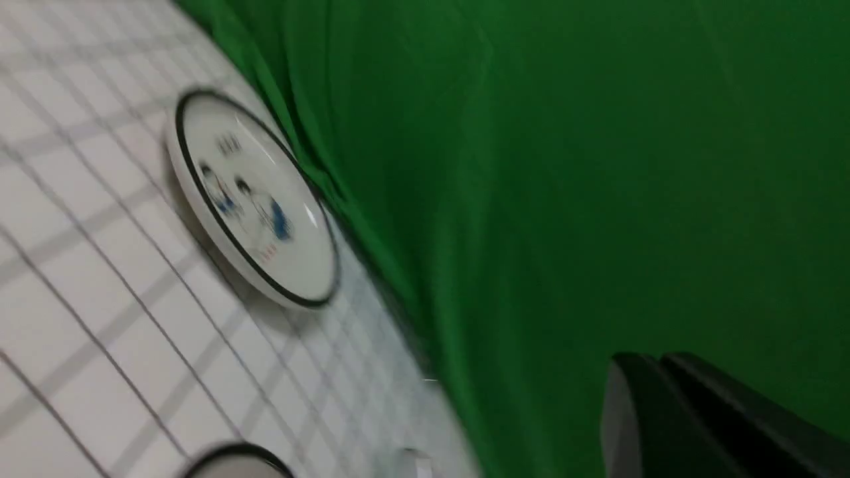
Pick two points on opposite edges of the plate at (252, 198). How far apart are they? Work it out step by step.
Actual size ≈ 19.1 cm
Edge pixels: (190, 91), (315, 308)
Size in pixels = sqrt((315 - 190)^2 + (308 - 91)^2) = 250 px
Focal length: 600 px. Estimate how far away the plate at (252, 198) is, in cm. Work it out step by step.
Depth = focal length * actual size / size in pixels = 600 * 19.1 / 250 = 45.8 cm
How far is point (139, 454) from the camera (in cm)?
25.6
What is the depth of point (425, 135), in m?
0.62
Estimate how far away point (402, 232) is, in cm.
66.0
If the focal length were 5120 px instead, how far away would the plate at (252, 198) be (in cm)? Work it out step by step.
Depth = focal length * actual size / size in pixels = 5120 * 19.1 / 250 = 391.2 cm
